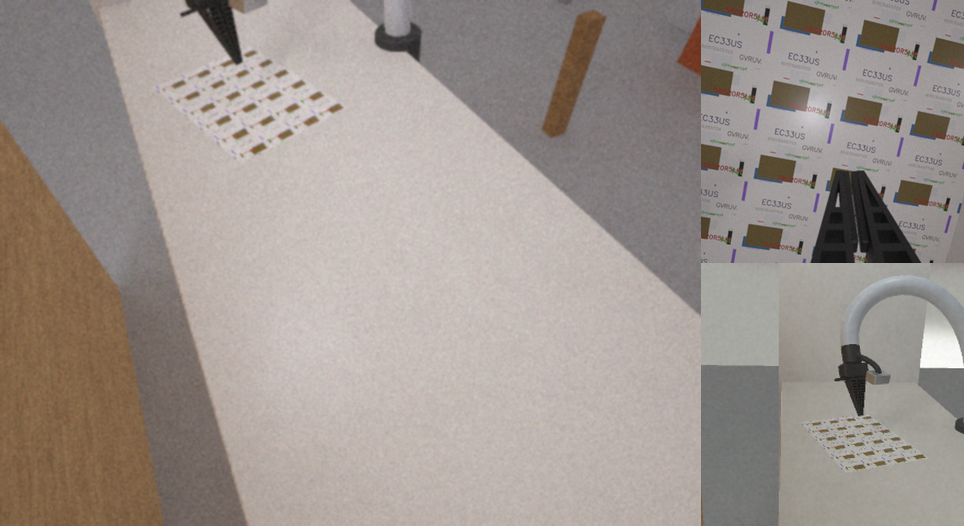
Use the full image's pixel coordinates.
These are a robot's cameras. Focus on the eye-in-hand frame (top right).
Question: Range to the point at x=822, y=72? In cm, please.
Answer: 14.7 cm

Question: Range to the point at x=940, y=199? In cm, please.
Answer: 16.7 cm

Question: Range to the point at x=762, y=75? In cm, please.
Answer: 14.3 cm

